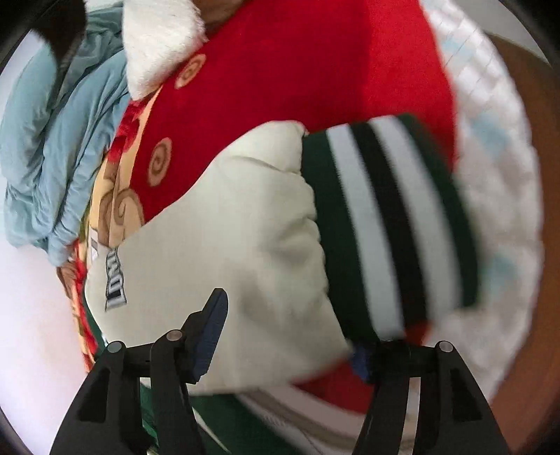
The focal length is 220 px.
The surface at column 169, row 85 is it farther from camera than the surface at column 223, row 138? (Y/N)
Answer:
Y
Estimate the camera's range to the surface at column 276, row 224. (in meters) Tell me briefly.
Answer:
0.117 m, roughly.
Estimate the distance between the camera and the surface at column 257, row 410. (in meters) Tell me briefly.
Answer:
Maybe 0.143 m.
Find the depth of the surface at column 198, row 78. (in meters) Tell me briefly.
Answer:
About 0.214 m from the camera.
